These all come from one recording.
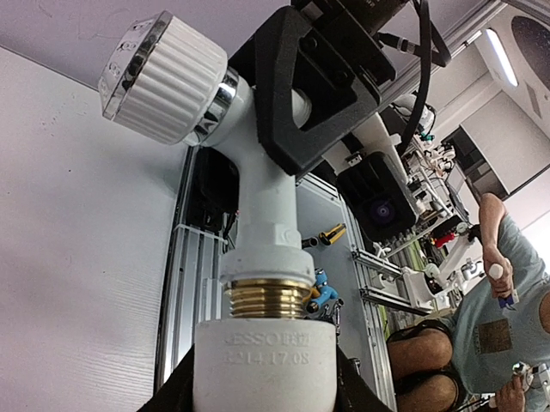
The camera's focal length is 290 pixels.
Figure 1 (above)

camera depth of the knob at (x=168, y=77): 6.9 cm
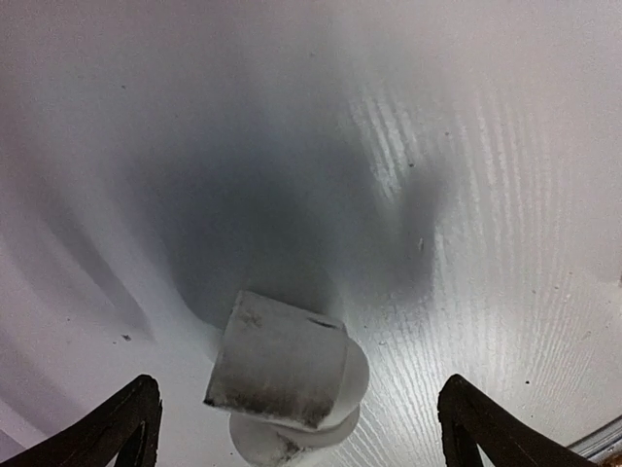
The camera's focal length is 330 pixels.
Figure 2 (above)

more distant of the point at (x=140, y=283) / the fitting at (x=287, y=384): the point at (x=140, y=283)
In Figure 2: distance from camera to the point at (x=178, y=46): 6.2 cm
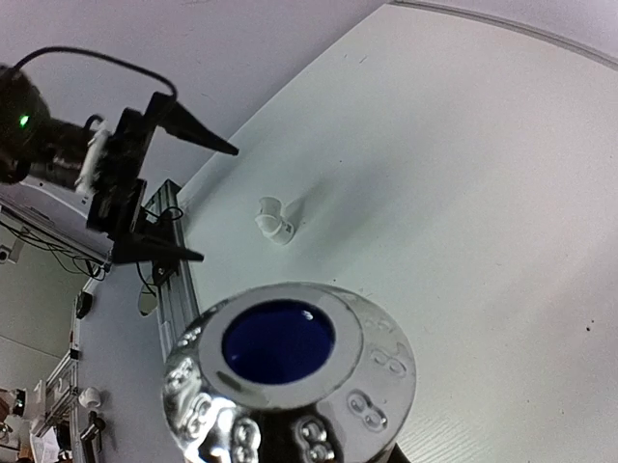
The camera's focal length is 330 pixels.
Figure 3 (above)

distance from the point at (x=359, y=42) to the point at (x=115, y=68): 52.9 cm
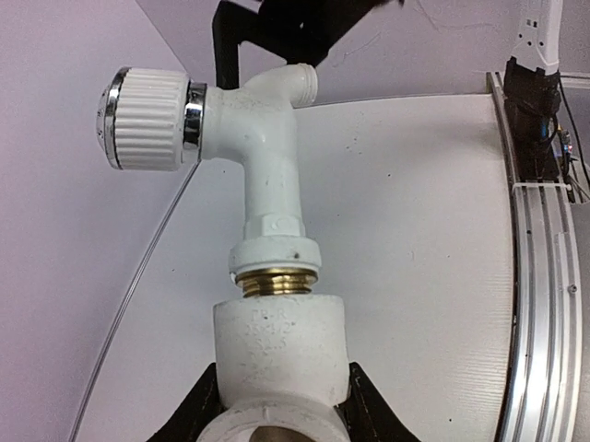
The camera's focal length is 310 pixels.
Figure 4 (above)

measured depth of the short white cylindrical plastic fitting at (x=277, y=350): 6.9 cm
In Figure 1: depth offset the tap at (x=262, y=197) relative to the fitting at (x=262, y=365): 2.7 cm
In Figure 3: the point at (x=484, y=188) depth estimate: 33.2 cm
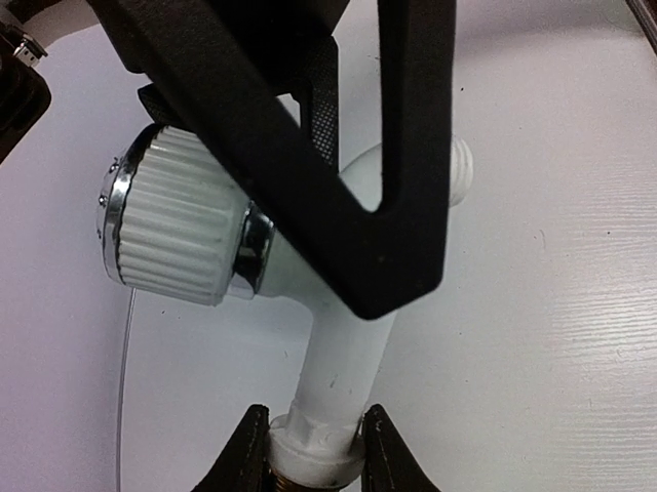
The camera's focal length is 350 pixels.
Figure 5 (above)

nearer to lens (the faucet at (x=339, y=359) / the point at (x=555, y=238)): the faucet at (x=339, y=359)
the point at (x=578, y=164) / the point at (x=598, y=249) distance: 7.0 cm
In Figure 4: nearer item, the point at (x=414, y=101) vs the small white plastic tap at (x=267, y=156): the small white plastic tap at (x=267, y=156)
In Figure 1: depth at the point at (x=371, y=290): 73.7 cm
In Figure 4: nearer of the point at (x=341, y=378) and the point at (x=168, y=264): the point at (x=341, y=378)
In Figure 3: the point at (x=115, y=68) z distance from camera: 57.5 cm
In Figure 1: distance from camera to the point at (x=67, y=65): 49.4 cm
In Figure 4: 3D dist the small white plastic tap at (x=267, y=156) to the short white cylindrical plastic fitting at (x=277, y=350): 5.9 cm
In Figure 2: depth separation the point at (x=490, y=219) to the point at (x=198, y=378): 4.0 cm
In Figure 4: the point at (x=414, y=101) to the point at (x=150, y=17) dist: 68.4 cm
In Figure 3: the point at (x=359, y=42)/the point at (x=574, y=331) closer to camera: the point at (x=574, y=331)
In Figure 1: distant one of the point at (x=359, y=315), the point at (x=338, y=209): the point at (x=338, y=209)
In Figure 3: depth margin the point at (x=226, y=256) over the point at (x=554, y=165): 26.5 cm
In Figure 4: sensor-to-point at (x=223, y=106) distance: 9.9 cm
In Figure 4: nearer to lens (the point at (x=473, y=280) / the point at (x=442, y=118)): the point at (x=473, y=280)
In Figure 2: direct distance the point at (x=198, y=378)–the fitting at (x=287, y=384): 7.0 cm
